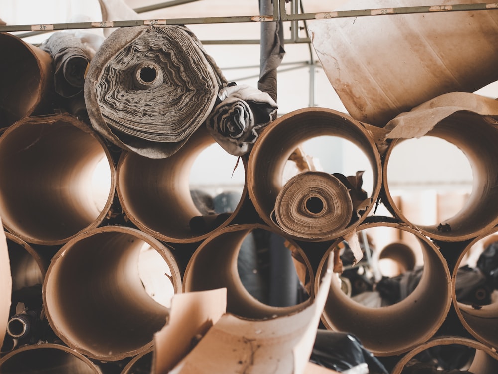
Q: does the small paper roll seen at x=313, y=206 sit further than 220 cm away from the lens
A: No
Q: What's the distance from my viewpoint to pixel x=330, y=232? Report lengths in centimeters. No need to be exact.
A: 126 cm
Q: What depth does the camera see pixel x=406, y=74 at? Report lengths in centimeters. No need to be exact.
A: 132 cm
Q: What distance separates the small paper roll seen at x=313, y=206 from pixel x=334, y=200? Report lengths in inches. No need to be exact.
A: 2 in
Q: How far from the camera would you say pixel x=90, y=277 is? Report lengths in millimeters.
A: 1583 mm
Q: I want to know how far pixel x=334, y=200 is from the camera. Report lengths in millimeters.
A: 1264 mm
